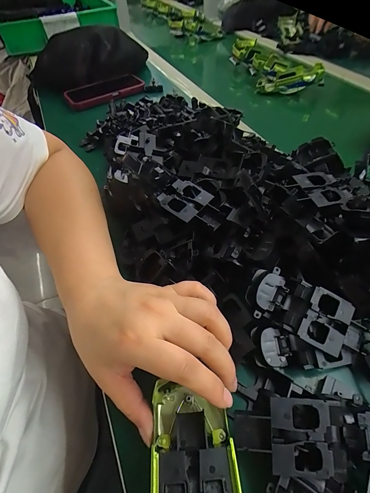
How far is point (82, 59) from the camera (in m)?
0.55
